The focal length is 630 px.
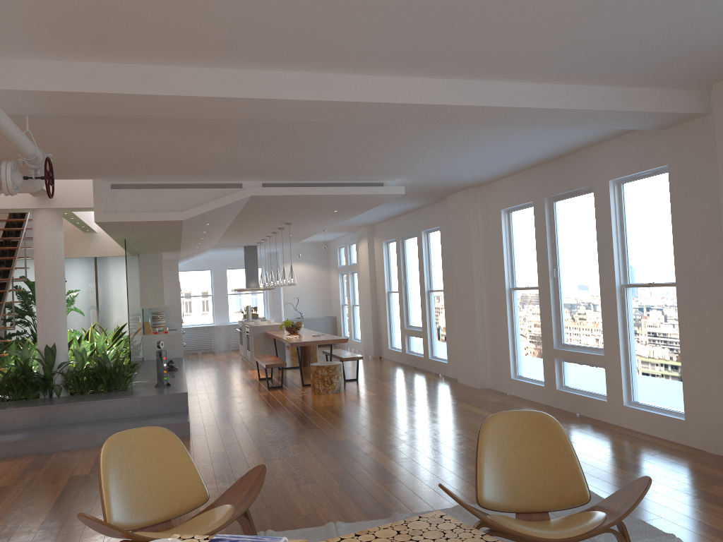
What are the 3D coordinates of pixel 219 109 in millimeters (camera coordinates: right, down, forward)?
(-906, -1027, 3986)

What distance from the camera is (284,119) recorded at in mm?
4293

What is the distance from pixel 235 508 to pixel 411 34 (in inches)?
104

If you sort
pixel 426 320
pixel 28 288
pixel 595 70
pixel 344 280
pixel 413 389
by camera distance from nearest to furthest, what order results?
1. pixel 595 70
2. pixel 413 389
3. pixel 426 320
4. pixel 28 288
5. pixel 344 280

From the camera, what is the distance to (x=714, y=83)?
181 inches

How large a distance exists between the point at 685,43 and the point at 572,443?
331 cm

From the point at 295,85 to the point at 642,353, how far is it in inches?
157

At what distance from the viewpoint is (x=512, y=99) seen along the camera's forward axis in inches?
169

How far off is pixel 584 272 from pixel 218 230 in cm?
572

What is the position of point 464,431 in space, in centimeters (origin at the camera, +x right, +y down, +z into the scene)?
(100, 156, 607)

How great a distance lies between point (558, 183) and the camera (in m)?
6.70

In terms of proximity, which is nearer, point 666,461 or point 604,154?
point 666,461

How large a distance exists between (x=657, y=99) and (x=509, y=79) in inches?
49.6

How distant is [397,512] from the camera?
3.90 meters

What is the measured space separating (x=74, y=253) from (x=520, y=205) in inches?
318

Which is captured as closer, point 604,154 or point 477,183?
point 604,154

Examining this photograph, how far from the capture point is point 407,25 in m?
3.26

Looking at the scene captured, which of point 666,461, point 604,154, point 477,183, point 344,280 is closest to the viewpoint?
point 666,461

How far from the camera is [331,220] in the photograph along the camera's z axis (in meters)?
9.83

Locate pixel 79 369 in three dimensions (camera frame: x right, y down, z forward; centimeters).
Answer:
(-343, 120, 762)

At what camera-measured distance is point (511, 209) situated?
7851mm

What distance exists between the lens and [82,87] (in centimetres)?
351

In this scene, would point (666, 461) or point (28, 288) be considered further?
point (28, 288)
